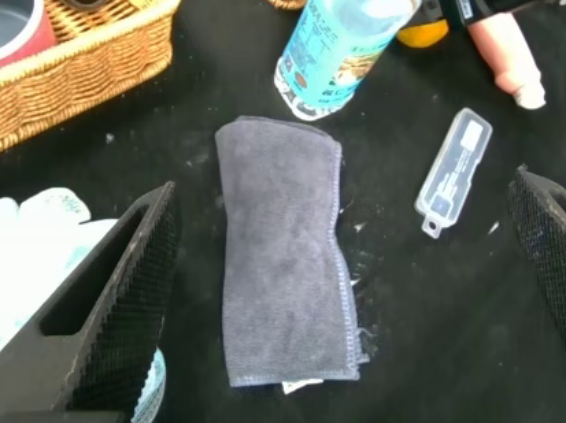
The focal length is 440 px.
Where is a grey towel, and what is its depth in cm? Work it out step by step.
Location: (292, 342)
Endpoints: (280, 123), (295, 380)
Apparent size = sqrt((295 - 280)^2 + (380 - 123)^2) = 257 px
Physical size: about 17.1 cm
Distance = focal length * physical size / apparent size = 440 * 17.1 / 257 = 29.3 cm
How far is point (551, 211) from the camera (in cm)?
9.7
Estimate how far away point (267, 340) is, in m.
0.274
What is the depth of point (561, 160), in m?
0.457
